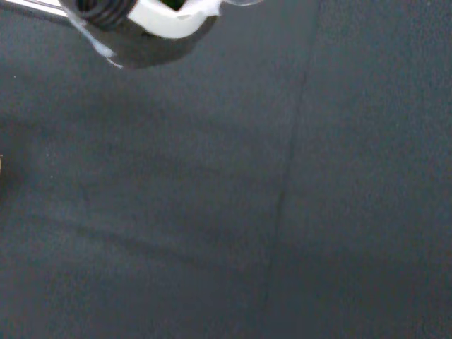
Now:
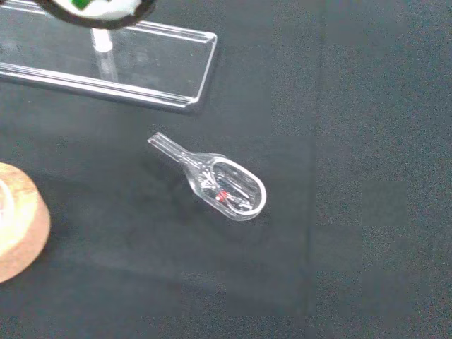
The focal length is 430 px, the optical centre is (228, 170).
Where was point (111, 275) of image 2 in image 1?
[67, 228]
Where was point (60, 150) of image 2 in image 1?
[16, 83]
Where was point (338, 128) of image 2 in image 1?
[330, 78]
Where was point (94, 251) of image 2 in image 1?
[49, 201]
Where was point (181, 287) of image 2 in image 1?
[141, 245]
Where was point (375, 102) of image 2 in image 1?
[374, 49]
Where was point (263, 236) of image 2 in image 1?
[234, 195]
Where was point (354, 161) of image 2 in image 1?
[342, 117]
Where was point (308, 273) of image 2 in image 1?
[278, 238]
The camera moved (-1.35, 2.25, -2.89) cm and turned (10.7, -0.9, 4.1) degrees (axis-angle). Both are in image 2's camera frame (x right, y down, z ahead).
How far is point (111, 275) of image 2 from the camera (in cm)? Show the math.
Match in image 1: (67, 228)
Lens distortion: small
With the camera's turn undone = (67, 228) rotated by (-10.7, 0.9, -4.1) degrees = (75, 324)
Disparity in y = 324 - 275 = 49 px
Pixels from centre = 324 - 170 = 154 px
Depth = (focal length * move down - pixels from centre * move ahead) / disparity = (430 * 2.25 - 154 * (-2.89)) / 49 = (967.5 - (-445.06)) / 49 = 1412.56 / 49 = 28.8 cm
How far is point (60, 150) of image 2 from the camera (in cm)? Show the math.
Match in image 1: (16, 83)
Lens distortion: small
With the camera's turn undone = (16, 83) rotated by (-10.7, 0.9, -4.1) degrees = (25, 179)
Disparity in x = 25 - 60 = -35 px
Pixels from centre = 25 - 228 = -203 px
Depth = (focal length * move right - pixels from centre * move ahead) / disparity = (430 * (-1.35) - (-203) * (-2.89)) / (-35) = (-580.5 - 586.67) / (-35) = -1167.17 / (-35) = 33.3 cm
